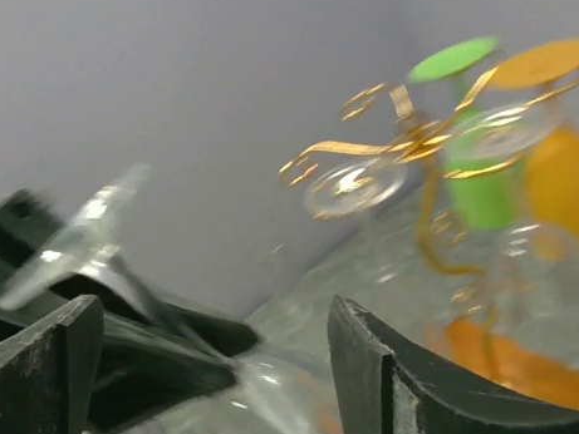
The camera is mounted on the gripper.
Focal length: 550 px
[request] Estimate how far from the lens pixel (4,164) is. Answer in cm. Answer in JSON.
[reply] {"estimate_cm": 71.2}
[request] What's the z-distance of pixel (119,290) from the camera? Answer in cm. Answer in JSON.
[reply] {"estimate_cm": 20.6}
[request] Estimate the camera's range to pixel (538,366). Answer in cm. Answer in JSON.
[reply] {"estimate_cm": 59.7}
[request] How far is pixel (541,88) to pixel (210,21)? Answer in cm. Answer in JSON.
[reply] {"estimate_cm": 53.2}
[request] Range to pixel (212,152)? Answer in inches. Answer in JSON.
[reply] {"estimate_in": 33.4}
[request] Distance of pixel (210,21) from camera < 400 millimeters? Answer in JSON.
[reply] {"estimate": false}
